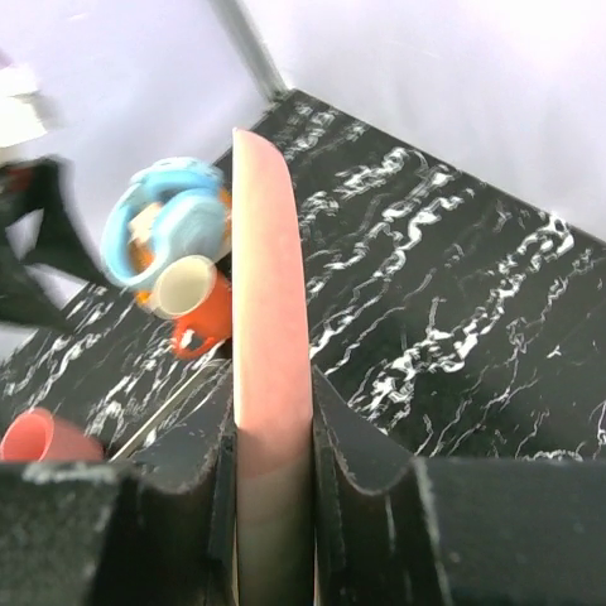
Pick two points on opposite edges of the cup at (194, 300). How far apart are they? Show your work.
Physical span ≈ 11.6 cm
Edge pixels: (177, 260), (213, 345)
Apparent span = √((213 - 177)² + (345 - 260)²) = 92 px
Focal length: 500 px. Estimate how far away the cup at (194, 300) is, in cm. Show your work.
Depth = focal length × physical span / apparent span = 500 × 11.6 / 92 = 63.0 cm
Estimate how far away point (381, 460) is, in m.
0.078
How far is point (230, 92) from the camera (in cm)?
85.2
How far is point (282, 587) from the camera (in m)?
0.089
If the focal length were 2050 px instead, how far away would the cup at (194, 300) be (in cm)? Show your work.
Depth = focal length × physical span / apparent span = 2050 × 11.6 / 92 = 258.5 cm
